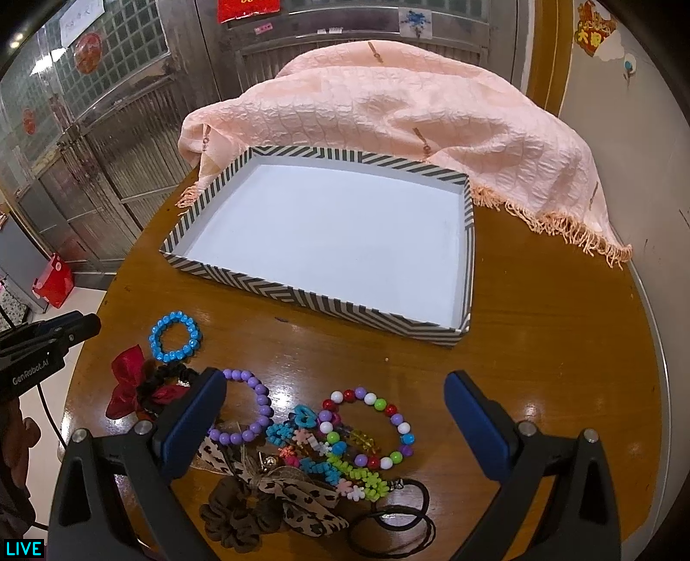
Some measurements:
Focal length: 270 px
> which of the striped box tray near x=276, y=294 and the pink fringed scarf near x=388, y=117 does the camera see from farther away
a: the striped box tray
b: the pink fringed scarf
b
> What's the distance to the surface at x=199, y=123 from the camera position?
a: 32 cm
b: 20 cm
a
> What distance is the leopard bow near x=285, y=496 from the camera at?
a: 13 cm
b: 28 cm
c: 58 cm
a
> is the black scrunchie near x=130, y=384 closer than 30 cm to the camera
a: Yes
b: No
a
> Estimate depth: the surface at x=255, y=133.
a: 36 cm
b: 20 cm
a
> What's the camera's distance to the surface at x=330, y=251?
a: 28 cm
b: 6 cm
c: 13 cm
a
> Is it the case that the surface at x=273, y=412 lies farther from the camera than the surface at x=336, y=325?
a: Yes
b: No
b
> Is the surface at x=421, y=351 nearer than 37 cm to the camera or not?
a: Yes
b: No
a
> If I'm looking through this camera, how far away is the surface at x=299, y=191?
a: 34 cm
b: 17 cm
a
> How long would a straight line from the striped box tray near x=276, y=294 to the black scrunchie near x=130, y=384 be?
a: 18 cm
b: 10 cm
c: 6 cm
a
